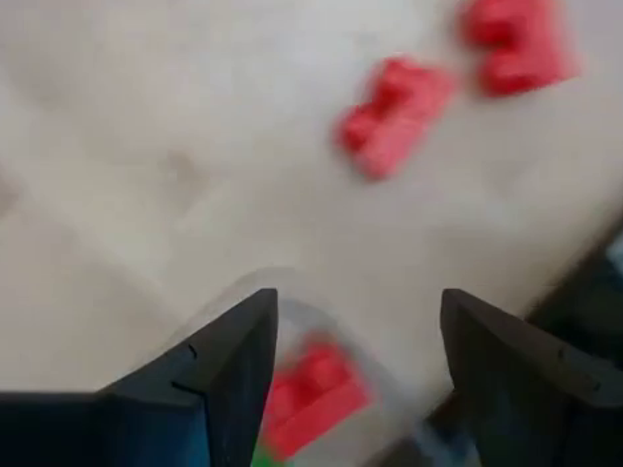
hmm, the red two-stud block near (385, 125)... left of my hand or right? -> right
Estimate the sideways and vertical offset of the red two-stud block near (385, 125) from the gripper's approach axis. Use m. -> 0.02 right, then 0.03 up
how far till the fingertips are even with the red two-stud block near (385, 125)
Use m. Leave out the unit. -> 0.14
